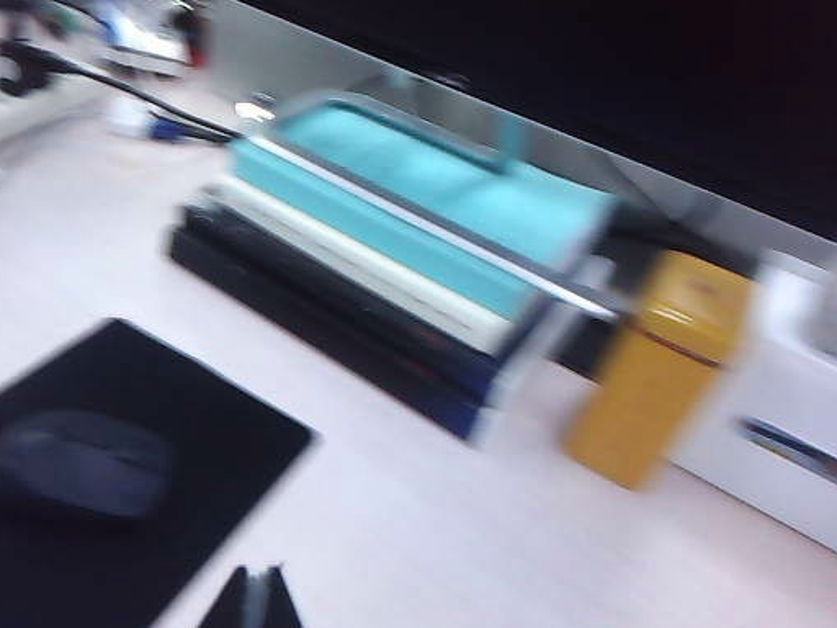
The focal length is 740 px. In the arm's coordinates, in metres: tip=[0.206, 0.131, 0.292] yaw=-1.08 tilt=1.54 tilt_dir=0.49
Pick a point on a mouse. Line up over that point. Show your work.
Mouse: pixel (74, 465)
Going straight down, the gripper lands: below the picture
Error right in the picture: about -0.092 m
Error up in the picture: about 0.215 m
Picture right, in the arm's axes = (cos(yaw), sin(yaw)) = (cos(-1.08), sin(-1.08)) = (0.471, -0.882)
Picture up, in the arm's axes = (-sin(yaw), cos(yaw)) = (0.882, 0.471)
Move = error right * picture right + error up * picture up = -0.092 * (0.471, -0.882) + 0.215 * (0.882, 0.471) = (0.146, 0.182) m
Target = tip + move = (0.206, 0.131) + (0.146, 0.182) = (0.352, 0.313) m
Distance to move = sqrt(0.146^2 + 0.182^2) = 0.233 m
Already lined up (within 0.02 m)? 0.233 >= 0.02, so no
